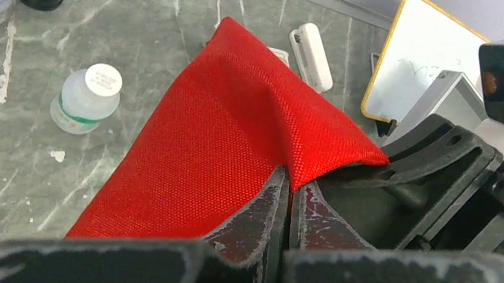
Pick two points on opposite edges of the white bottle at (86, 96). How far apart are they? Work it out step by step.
Real span ≈ 4.4 cm
Edge pixels: (67, 78), (106, 116)
Span in the image = √((106 − 67)² + (116 − 78)²) = 54 px
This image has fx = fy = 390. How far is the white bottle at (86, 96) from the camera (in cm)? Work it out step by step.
Distance = focal length × real span ÷ span in the image = 390 × 4.4 ÷ 54 = 31.8 cm
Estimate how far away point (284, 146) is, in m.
0.140
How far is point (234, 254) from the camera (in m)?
0.074
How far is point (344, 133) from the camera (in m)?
0.143
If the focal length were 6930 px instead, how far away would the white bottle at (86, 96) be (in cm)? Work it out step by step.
Distance = focal length × real span ÷ span in the image = 6930 × 4.4 ÷ 54 = 564.7 cm
